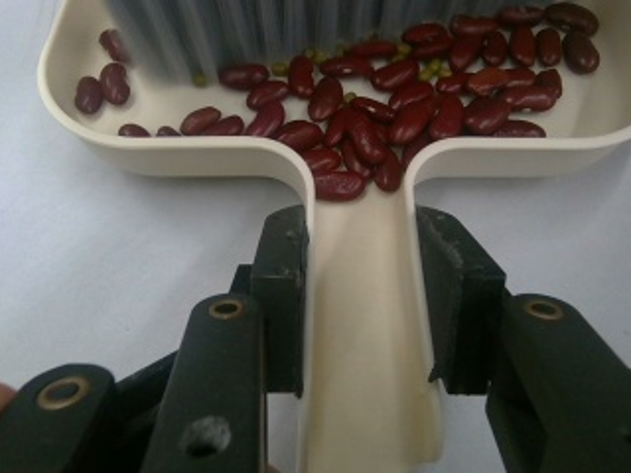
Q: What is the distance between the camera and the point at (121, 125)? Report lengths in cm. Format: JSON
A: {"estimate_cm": 12.5}
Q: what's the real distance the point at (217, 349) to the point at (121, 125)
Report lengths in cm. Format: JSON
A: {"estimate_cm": 9.2}
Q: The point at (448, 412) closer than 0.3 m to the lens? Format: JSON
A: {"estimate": true}
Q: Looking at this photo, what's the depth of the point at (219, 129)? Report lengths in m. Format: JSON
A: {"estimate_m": 0.116}
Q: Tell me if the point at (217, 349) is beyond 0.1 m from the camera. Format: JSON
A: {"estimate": false}
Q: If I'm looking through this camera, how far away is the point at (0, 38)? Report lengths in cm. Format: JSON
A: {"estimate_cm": 15.1}
